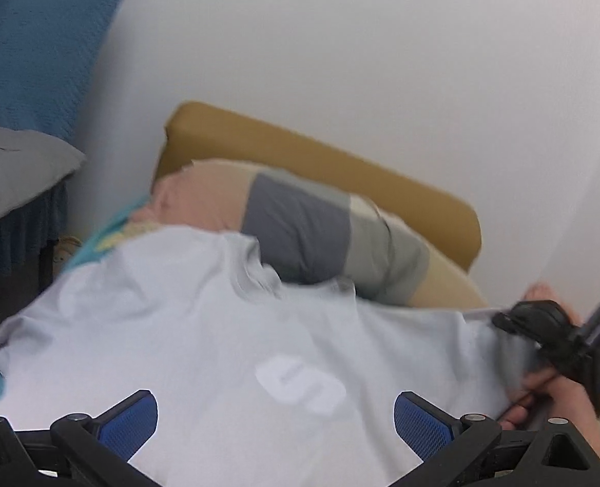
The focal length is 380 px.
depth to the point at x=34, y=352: 25.7 cm
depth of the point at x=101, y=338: 30.6 cm
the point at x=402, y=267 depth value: 59.8 cm
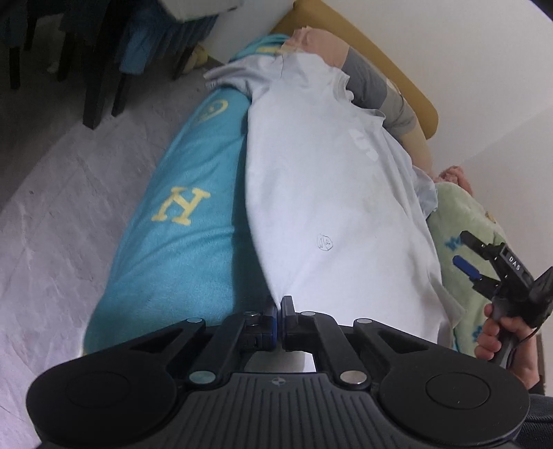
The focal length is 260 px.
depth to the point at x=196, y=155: 26.3 cm
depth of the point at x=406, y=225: 44.1 cm
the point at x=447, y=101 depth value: 92.1 cm
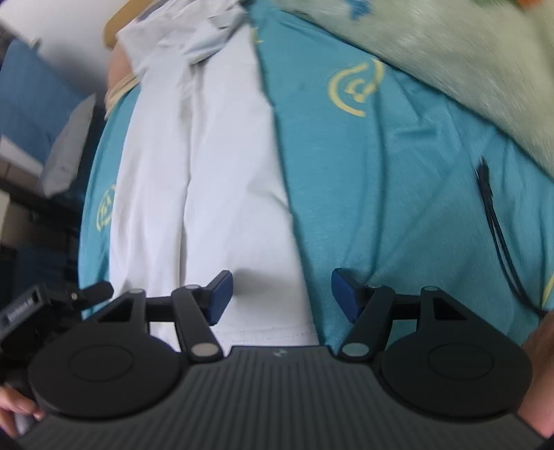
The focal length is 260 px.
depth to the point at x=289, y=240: 18.0 cm
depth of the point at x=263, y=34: 30.8 cm
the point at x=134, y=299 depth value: 7.6 cm
